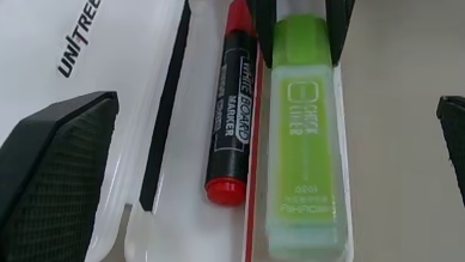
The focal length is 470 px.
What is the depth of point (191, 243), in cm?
19.5
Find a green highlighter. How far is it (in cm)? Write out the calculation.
Position in the image: (305, 138)
Opposite edges: (269, 140), (337, 137)
Span in the image = √((337 − 269)² + (140 − 137)²) = 68 px
Physical span ≈ 2.8 cm
Depth = focal length × physical span ÷ span in the image = 470 × 2.8 ÷ 68 = 19.4 cm
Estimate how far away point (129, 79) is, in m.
0.225
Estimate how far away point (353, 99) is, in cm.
22.3
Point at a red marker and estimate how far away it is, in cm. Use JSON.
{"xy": [233, 102], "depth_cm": 22.8}
